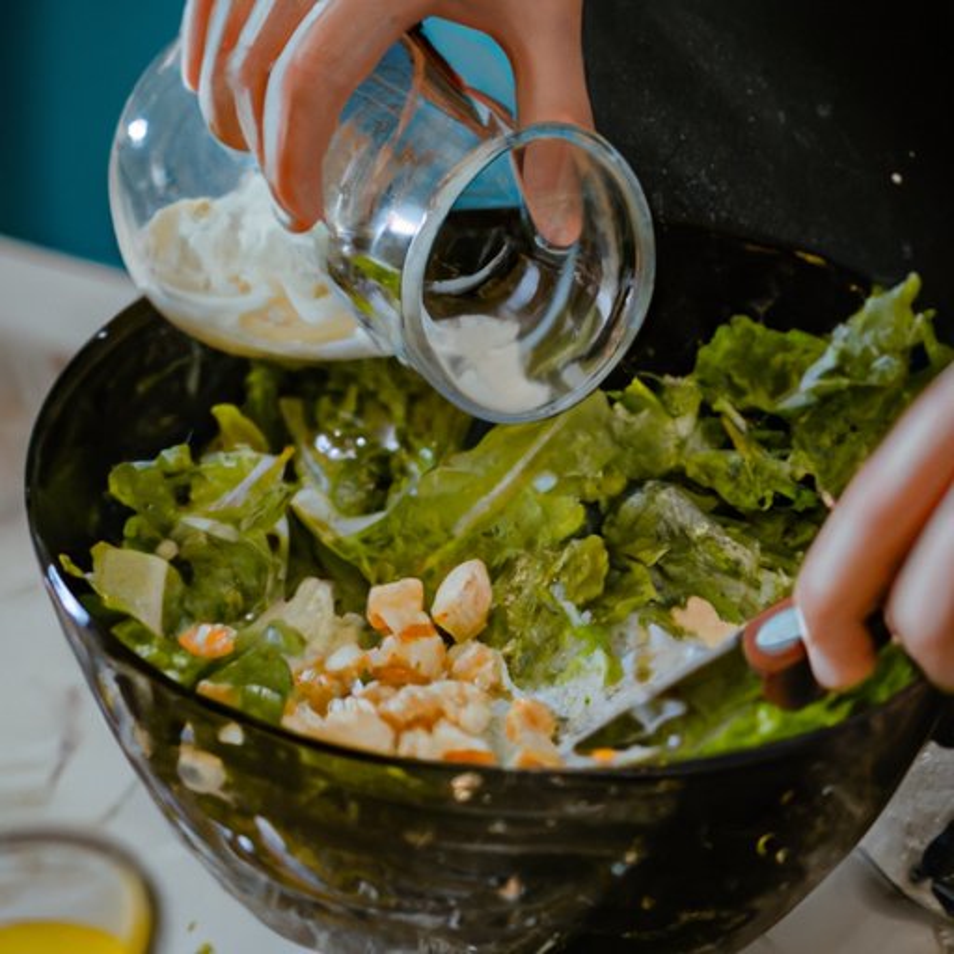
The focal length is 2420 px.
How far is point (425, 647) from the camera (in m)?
0.680
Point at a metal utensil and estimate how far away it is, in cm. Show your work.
Position in the image: (716, 669)
Edges: (574, 748), (876, 613)
Size in the image = sqrt((876 - 574)^2 + (748 - 613)^2) = 331 px
True size ≈ 8.0 cm
Depth = focal length * true size / size in the image = 2420 * 8.0 / 331 = 58.5 cm
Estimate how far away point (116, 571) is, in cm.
68.1
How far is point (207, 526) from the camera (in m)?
0.720
